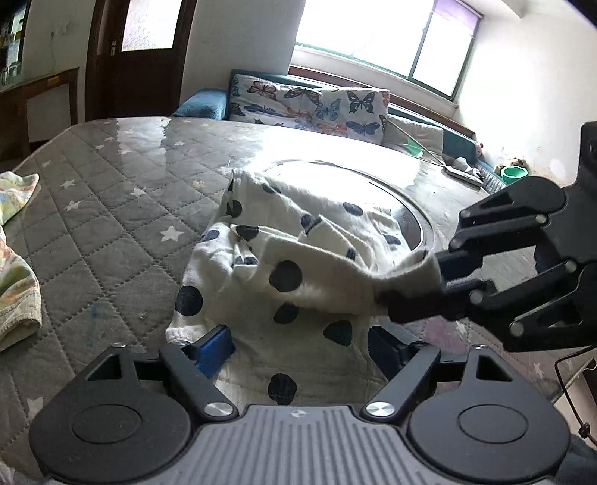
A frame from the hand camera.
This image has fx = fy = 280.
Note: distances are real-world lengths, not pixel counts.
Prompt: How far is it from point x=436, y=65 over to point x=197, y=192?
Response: ~332.6 centimeters

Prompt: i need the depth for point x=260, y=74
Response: ~162.8 centimeters

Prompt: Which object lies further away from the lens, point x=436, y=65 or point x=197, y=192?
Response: Point x=436, y=65

